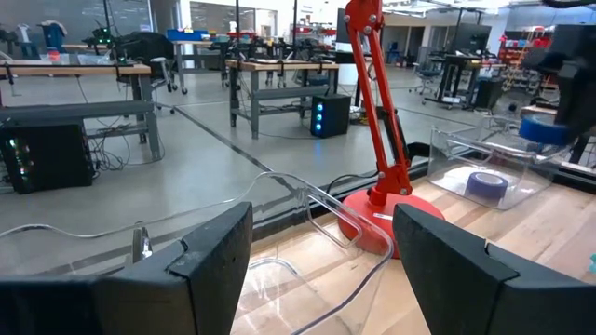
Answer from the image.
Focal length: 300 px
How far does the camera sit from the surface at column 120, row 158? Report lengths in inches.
Roughly 113.8 in.
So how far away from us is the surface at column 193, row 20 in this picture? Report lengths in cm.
The depth is 435.8 cm.
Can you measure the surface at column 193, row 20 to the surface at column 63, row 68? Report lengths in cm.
I'd say 294.3 cm.
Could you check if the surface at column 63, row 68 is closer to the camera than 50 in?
no
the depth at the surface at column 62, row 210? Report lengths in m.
Maybe 2.050 m.
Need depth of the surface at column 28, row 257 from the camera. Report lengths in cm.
The depth is 163.2 cm.
